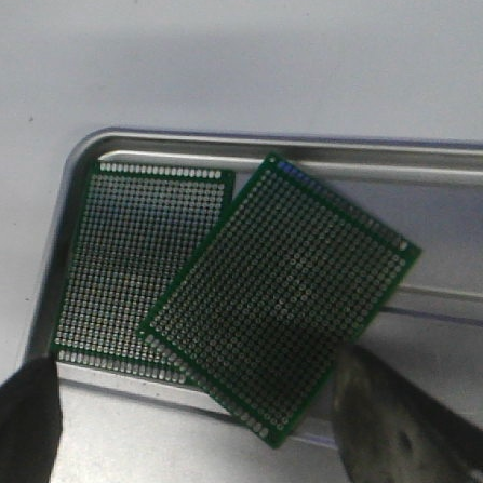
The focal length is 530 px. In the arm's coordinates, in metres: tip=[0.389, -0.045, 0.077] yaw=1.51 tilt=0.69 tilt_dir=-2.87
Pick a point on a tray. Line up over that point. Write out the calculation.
Tray: at (149, 447)
Where the gripper would land: (250, 395)
Offset right in the image ≈ -0.036 m
Offset up in the image ≈ -0.017 m
Image right, in the arm's axes = (cos(yaw), sin(yaw)) = (cos(1.51), sin(1.51)) = (0.061, 0.998)
Image up, in the arm's axes = (-sin(yaw), cos(yaw)) = (-0.998, 0.061)
Move = offset right × image right + offset up × image up = -0.036 × (0.061, 0.998) + (-0.017) × (-0.998, 0.061) = (0.015, -0.037) m
Target = tip + move = (0.389, -0.045) + (0.015, -0.037) = (0.404, -0.082) m
Length of the move = √(0.015² + (-0.037)²) = 0.040 m
Lined up already (within 0.02 m)? 0.040 ≥ 0.02, so no
